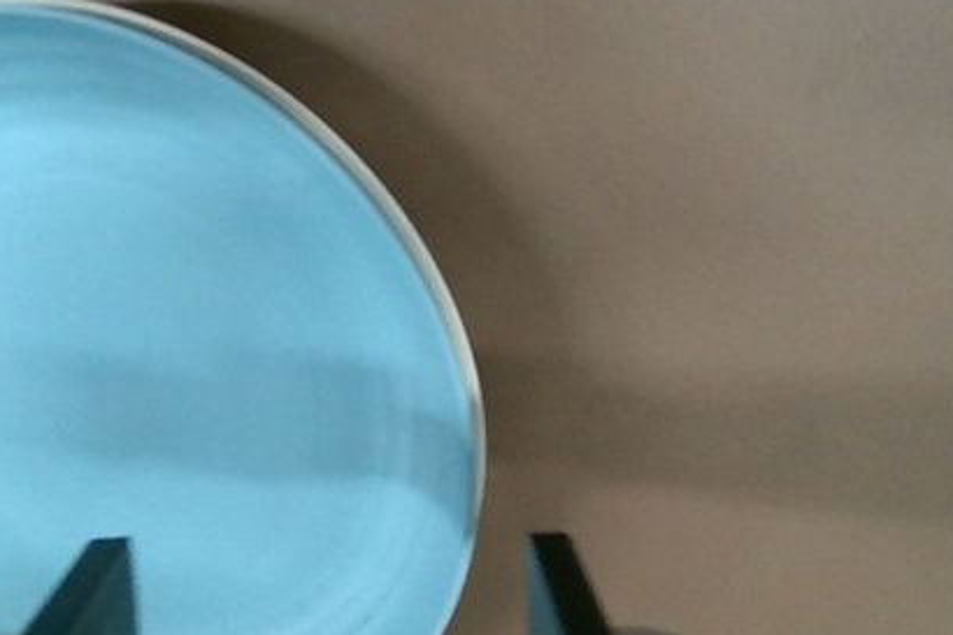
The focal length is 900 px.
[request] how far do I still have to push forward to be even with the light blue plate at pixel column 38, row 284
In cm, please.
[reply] 5.2 cm
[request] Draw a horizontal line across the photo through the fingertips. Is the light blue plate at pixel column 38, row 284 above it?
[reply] yes
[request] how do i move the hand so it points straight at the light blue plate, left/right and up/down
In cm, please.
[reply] left: 7.1 cm, up: 4.3 cm
